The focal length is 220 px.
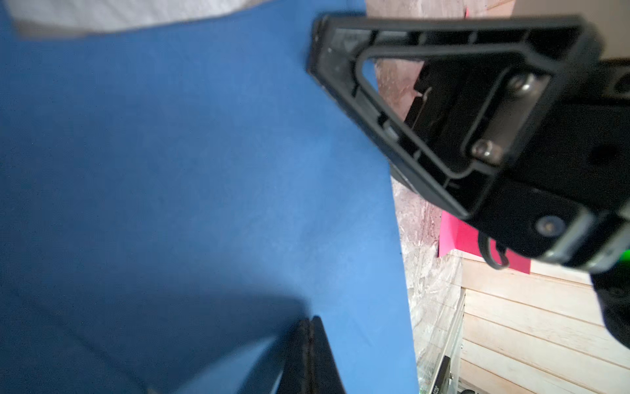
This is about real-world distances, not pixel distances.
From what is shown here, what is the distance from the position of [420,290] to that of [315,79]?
0.237m

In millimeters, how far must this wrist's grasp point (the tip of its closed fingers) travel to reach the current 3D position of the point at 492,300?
662

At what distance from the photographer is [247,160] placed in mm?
64

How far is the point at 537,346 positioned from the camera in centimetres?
50.3

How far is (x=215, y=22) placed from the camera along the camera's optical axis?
0.191 ft

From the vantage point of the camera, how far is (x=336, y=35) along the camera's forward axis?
73 millimetres

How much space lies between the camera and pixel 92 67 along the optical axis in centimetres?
4.4

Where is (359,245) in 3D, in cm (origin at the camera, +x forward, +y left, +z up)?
(10.5, -2.3, -2.1)

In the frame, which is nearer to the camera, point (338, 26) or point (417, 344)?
point (338, 26)

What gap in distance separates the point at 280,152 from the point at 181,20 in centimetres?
3.9

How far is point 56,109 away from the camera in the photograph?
42mm

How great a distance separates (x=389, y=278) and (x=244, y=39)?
0.129 metres

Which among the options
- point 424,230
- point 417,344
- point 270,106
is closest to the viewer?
point 270,106

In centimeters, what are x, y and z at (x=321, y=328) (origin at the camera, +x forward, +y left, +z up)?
(8.5, -0.4, -4.7)

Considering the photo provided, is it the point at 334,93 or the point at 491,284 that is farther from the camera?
the point at 491,284

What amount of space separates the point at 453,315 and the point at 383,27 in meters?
0.526

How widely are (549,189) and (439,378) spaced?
1.445 ft

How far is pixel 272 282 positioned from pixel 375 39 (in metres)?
0.084

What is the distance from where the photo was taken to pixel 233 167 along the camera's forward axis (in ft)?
0.202

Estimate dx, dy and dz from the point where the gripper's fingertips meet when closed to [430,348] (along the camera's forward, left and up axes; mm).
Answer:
(207, -163, -142)

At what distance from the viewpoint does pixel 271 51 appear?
0.068m

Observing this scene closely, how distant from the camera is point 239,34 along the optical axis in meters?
0.062

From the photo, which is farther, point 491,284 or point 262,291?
point 491,284

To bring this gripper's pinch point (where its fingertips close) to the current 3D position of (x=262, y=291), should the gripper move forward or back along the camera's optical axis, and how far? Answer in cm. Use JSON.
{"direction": "back", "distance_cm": 2.4}

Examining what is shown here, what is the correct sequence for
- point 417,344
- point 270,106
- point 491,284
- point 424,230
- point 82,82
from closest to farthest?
point 82,82 → point 270,106 → point 424,230 → point 417,344 → point 491,284

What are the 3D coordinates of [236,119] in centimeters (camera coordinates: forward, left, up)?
(6.2, 2.1, 2.1)

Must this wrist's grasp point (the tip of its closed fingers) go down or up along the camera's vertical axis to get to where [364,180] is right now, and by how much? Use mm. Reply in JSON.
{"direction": "up", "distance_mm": 59}
